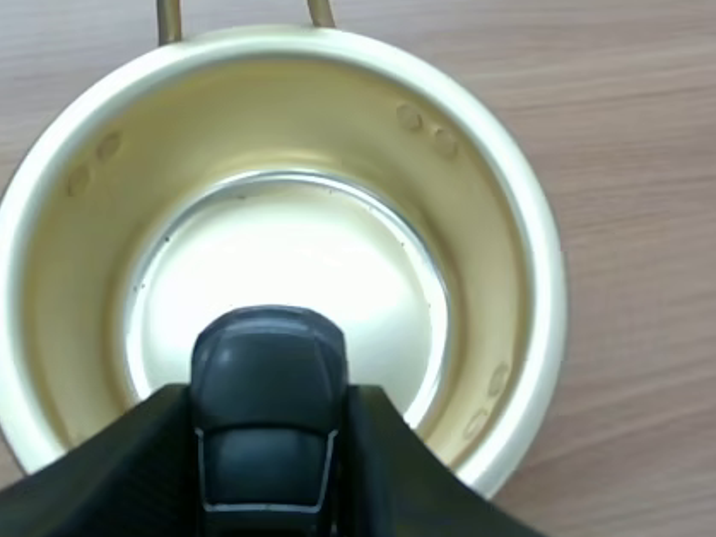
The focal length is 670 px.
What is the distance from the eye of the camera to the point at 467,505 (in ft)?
0.242

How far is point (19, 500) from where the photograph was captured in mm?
73

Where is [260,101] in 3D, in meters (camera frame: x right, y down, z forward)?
(-0.033, -0.057, 0.224)

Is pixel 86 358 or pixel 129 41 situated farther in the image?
pixel 129 41

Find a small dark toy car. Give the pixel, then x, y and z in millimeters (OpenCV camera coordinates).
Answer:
[269, 450], at (-14, 29, 106)

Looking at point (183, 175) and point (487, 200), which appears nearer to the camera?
point (487, 200)

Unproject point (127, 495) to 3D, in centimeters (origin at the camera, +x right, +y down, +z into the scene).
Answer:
(-2.9, 2.8, 8.3)

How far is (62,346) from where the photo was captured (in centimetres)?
20.6

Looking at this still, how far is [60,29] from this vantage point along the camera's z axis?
0.285 meters

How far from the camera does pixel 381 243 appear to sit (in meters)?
0.249

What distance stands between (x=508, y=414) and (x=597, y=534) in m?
0.090

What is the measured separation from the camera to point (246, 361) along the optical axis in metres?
0.108

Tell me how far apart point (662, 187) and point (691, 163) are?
0.063 ft

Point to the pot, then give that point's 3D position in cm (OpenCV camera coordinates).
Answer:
[26, 182], at (-9.6, -2.5, 18.8)

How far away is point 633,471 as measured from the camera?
0.808 feet

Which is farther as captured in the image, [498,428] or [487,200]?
[487,200]

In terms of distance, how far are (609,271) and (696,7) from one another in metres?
0.147

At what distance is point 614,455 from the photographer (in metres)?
0.248

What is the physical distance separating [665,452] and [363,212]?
0.143 m
